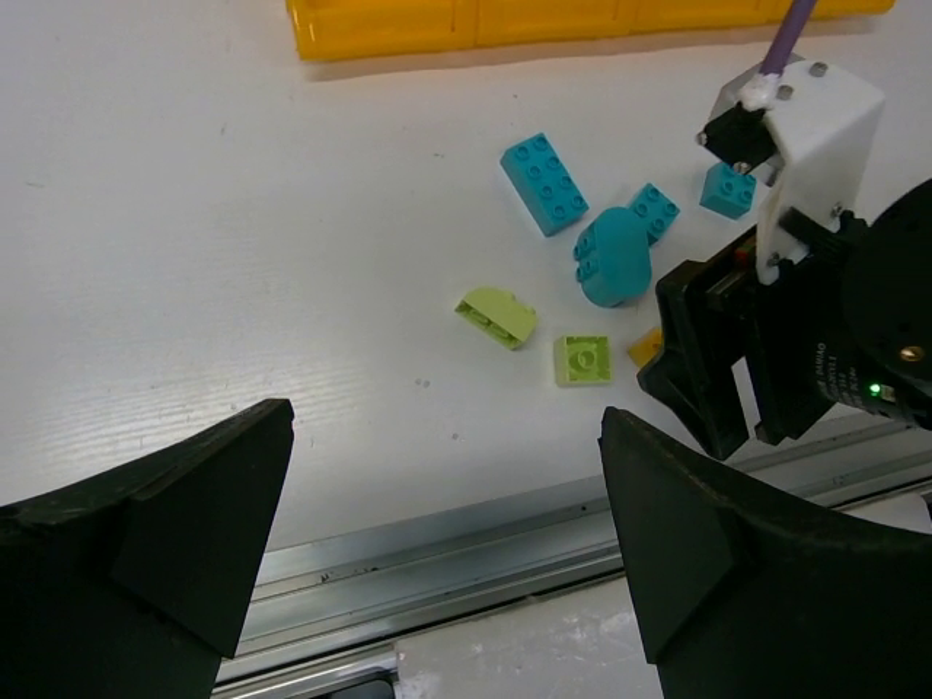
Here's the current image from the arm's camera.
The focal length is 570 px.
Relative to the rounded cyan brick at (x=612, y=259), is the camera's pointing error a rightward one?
no
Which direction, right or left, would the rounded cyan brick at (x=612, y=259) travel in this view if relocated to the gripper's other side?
left
